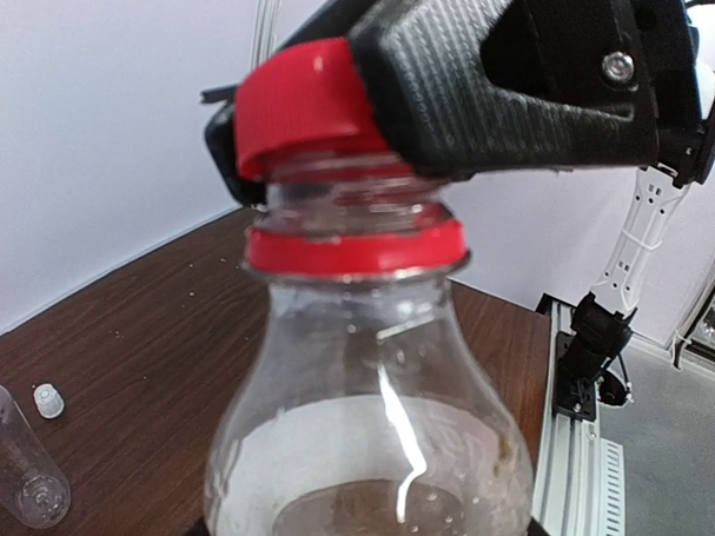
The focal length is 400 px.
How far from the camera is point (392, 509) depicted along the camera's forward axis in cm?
5.4

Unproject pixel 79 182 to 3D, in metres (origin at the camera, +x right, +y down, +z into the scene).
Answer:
(-0.435, -0.138, 0.507)

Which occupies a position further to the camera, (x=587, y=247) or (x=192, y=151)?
(x=192, y=151)

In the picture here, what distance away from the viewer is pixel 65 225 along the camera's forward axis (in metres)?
0.505

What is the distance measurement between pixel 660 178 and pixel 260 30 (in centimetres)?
79.0

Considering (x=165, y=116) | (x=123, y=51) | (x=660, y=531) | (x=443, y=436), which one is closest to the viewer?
(x=443, y=436)

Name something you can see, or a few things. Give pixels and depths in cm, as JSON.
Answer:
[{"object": "red cap", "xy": [311, 105], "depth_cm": 3.8}]

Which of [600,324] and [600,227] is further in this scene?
[600,227]

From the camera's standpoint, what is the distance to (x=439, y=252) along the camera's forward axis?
6.2 centimetres

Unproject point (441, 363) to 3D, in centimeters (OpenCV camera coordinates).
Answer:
(1.4, 1.6, 6.4)

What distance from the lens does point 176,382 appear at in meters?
0.428

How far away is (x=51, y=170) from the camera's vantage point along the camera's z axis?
45.3cm

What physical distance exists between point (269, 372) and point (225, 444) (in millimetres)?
16

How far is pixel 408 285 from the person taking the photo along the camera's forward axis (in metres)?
0.061

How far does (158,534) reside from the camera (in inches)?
10.53

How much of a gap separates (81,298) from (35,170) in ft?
0.693

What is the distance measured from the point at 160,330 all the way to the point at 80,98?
14.65 inches

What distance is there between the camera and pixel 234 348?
498 mm
